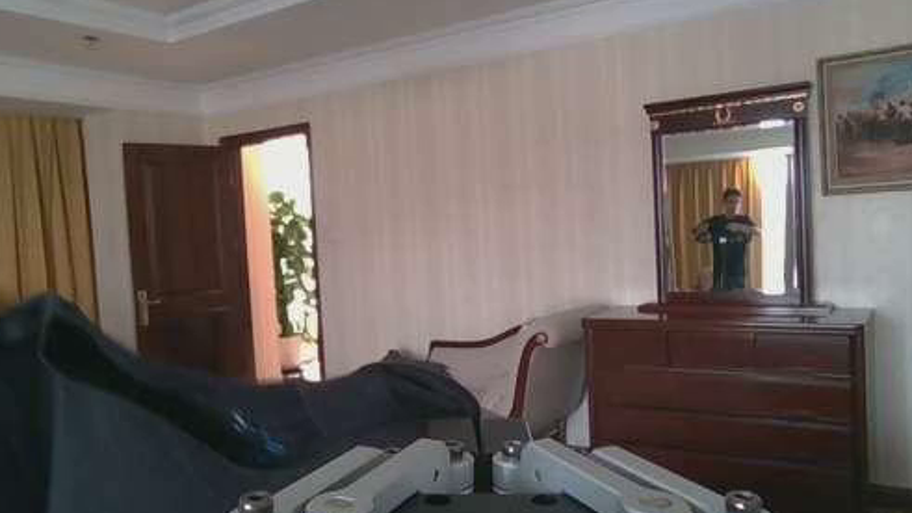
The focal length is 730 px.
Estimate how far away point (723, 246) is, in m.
3.389
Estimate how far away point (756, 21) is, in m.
3.264
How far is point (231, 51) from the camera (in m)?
4.355
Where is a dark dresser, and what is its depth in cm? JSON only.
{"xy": [732, 409], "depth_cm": 300.7}
